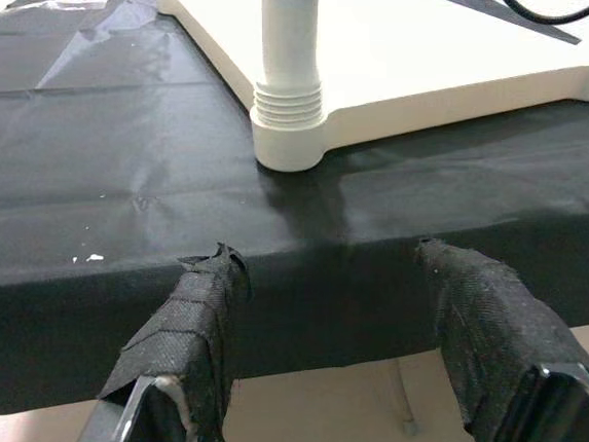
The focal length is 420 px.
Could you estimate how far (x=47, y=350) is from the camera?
0.212 m

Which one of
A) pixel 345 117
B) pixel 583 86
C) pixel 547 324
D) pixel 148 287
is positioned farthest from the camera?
pixel 583 86

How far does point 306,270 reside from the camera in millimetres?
216

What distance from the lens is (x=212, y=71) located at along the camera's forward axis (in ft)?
1.344

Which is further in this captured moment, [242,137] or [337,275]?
[242,137]

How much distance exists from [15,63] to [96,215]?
29.5cm

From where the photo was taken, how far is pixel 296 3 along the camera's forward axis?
0.682 feet

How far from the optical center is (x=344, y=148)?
28.7cm

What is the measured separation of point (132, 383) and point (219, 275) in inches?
1.14

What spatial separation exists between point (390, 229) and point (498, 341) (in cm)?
15.8

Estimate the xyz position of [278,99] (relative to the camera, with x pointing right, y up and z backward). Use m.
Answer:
(-0.009, 0.070, -0.239)

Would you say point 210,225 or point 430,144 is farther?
point 430,144

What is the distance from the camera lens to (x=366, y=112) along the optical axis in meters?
0.277

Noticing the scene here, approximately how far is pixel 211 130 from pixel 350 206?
0.430 ft

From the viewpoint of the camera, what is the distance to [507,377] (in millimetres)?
64

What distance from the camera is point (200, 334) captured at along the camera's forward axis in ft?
0.229

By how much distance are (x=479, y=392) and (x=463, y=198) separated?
0.189 metres

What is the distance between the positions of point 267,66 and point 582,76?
27.3cm

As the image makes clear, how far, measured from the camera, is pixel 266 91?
23.9 centimetres

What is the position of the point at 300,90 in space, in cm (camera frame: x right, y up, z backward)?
(0.4, 7.4, -23.7)

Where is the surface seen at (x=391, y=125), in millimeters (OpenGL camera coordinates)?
(68, 67, -291)

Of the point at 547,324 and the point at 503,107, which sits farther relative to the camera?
the point at 503,107

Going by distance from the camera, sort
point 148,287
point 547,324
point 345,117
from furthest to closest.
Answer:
point 345,117 → point 148,287 → point 547,324
